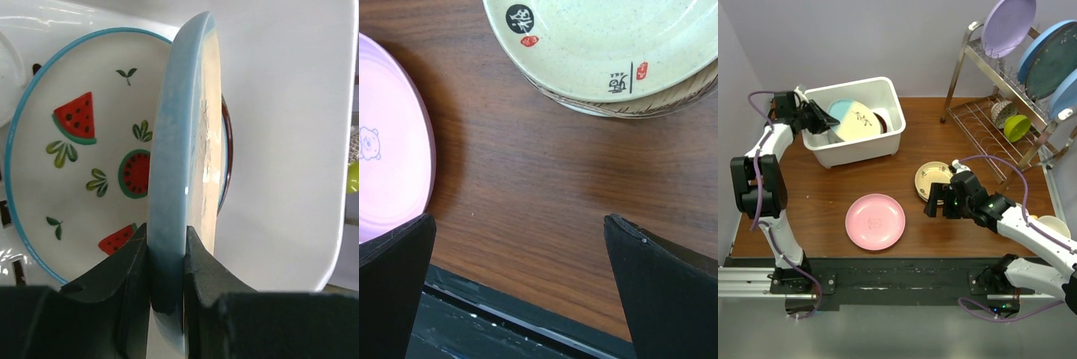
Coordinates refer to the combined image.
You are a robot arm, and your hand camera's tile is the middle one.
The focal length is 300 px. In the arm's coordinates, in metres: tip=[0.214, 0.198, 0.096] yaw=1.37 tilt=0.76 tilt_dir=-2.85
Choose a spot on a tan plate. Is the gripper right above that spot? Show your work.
Tan plate: pixel (612, 37)
Spot straight below the gripper: (563, 184)
Error right in the image ≈ 0.033 m
Error up in the image ≈ 0.095 m
Image right, in the arm's axes = (cos(yaw), sin(yaw)) = (cos(1.37), sin(1.37)) = (0.199, 0.980)
Image up, in the arm's axes = (-sin(yaw), cos(yaw)) = (-0.980, 0.199)
Move = error right × image right + error up × image up = 0.033 × (0.199, 0.980) + 0.095 × (-0.980, 0.199) = (-0.087, 0.051) m
Goal = tip + move = (0.214, 0.198) + (-0.087, 0.051) = (0.127, 0.249) m
Length of the move = √((-0.087)² + 0.051²) = 0.101 m
Lined up (within 0.02 m)? 0.101 ≥ 0.02, so no
